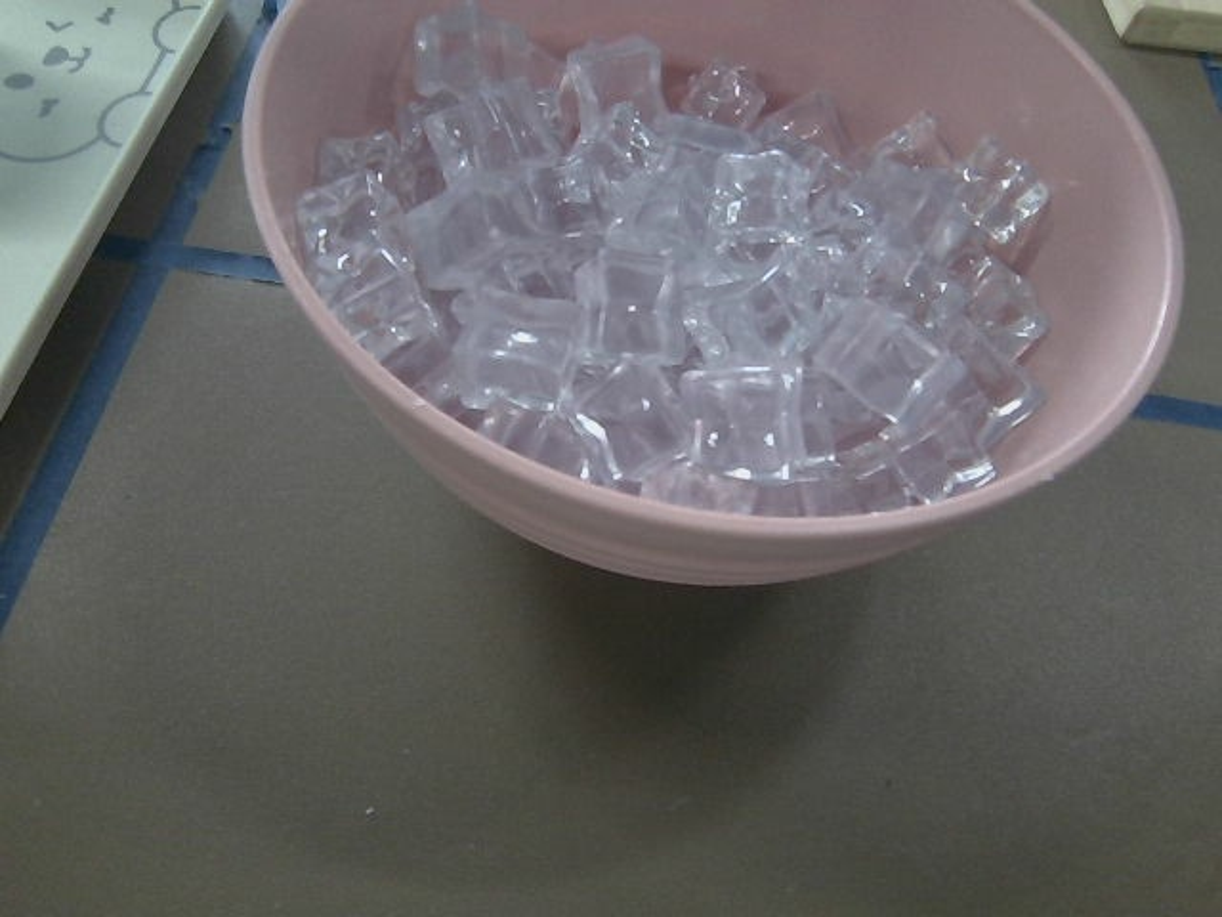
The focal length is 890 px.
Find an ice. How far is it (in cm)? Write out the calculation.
Location: (722, 94)
Endpoints: (690, 82), (765, 104)
Size in the image = √((765 − 690)² + (104 − 82)²) = 78 px
Actual size ≈ 2.3 cm
Depth = focal length × actual size / size in the image = 890 × 2.3 / 78 = 26.2 cm
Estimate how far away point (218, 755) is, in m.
0.207
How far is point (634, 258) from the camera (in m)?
0.215
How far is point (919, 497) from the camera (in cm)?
19.5
